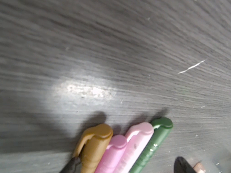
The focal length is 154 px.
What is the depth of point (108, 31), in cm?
6.8
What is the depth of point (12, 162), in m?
0.084
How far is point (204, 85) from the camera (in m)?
0.131
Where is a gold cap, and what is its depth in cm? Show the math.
Location: (93, 150)
Edges: (74, 150), (99, 162)
Apparent size = √((99 − 74)² + (162 − 150)²) = 28 px
True size ≈ 1.8 cm
Depth = focal length × true size ÷ apparent size = 154 × 1.8 ÷ 28 = 9.9 cm
